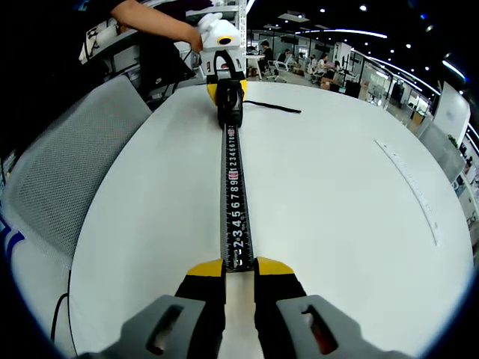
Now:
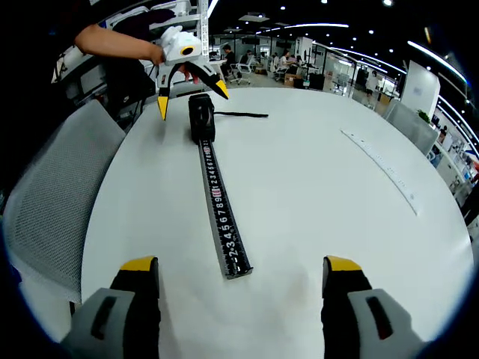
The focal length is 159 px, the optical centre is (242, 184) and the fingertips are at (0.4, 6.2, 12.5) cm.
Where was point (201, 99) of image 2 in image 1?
[231, 82]
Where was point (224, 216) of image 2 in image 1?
[236, 201]
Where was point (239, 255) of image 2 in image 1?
[244, 247]
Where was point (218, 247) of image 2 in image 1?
[223, 234]
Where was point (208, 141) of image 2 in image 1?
[234, 126]
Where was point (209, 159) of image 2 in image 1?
[232, 141]
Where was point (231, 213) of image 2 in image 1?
[245, 199]
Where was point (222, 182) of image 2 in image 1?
[241, 165]
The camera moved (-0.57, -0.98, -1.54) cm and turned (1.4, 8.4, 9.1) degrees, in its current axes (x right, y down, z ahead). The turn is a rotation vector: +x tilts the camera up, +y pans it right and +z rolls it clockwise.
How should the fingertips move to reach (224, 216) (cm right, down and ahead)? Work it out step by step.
In image 1: (236, 201)
Lens distortion: small
Corrected for the turn = (236, 201) rotated by (-1.4, -8.4, -9.1) degrees = (216, 208)
Parallax in x = 216 − 224 = -8 px, too small to triangulate
Depth by eye ≈ 16.8 cm
Right of the camera = (x − centre x) × depth / focal length = (224 − 242) × 16.8 / 159 = -1.9 cm
Down from the camera = (y − centre y) × depth / focal length = (216 − 184) × 16.8 / 159 = 3.4 cm
Offset = (right, down, depth) − fingertips = (-1.9, 3.4, 16.8) − (0.4, 6.2, 12.5) = (-2.3, -2.8, 4.3) cm
Between the fingers? no
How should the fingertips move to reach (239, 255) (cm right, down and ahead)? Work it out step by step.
In image 1: (244, 247)
Lens distortion: small
Corrected for the turn = (244, 247) rotated by (-1.4, -8.4, -9.1) degrees = (231, 253)
Parallax in x = 231 − 239 = -8 px, too small to triangulate
Depth by eye ≈ 13.7 cm
Right of the camera ≈ -0.3 cm
Down from the camera ≈ 6.5 cm
Offset = (right, down, depth) − fingertips = (-0.3, 6.5, 13.7) − (0.4, 6.2, 12.5) = (-0.7, 0.3, 1.2) cm
Between the fingers? maybe
